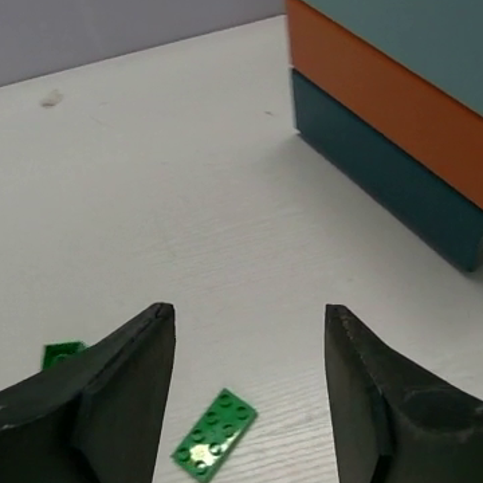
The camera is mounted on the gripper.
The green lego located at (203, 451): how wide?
Approx. 3cm
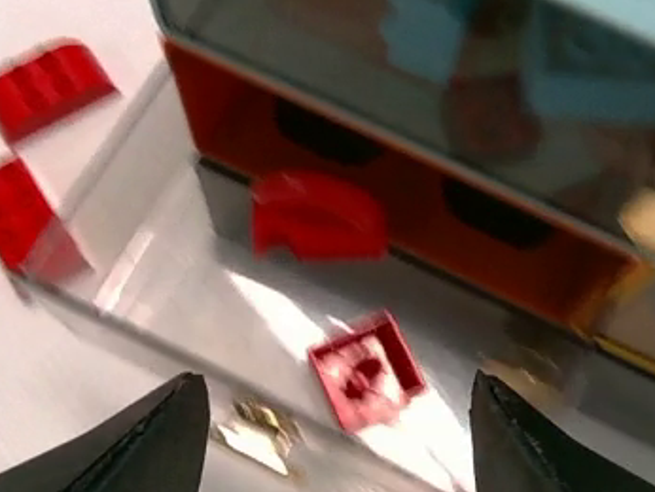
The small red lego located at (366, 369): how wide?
Approx. 3cm
